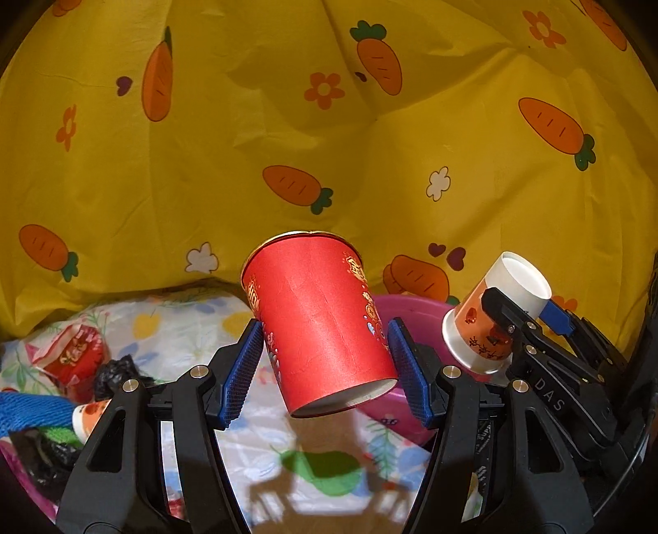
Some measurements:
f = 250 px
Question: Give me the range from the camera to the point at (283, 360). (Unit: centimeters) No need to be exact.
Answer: About 10 centimeters.

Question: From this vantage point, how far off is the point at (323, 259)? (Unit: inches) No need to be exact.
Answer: About 5 inches.

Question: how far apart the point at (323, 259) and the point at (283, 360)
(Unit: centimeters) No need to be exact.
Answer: About 5 centimeters.

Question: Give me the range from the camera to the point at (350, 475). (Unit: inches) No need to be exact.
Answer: About 7 inches.

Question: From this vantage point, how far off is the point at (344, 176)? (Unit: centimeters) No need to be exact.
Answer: About 55 centimeters.

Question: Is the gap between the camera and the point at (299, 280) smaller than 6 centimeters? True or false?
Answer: False.

